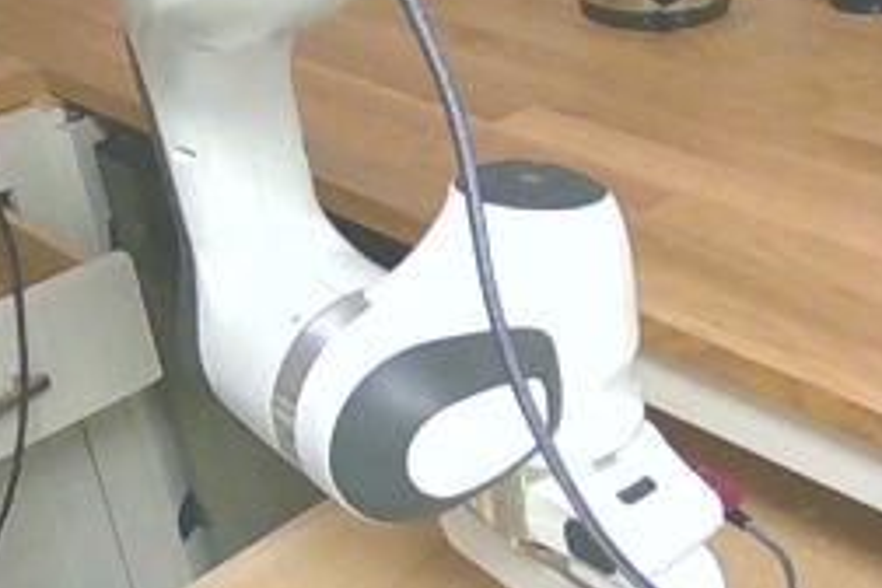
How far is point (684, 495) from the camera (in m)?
0.65
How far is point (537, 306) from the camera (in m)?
0.59
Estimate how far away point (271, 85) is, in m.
0.57
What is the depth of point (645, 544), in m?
0.62
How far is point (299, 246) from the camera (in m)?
0.62
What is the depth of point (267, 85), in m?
0.57
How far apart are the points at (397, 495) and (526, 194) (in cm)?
14.0
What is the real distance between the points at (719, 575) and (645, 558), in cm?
4.9
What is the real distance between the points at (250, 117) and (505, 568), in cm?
29.3
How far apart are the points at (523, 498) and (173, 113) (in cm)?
23.6
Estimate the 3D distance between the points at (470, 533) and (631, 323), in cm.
19.6
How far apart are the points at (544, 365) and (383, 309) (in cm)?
7.1
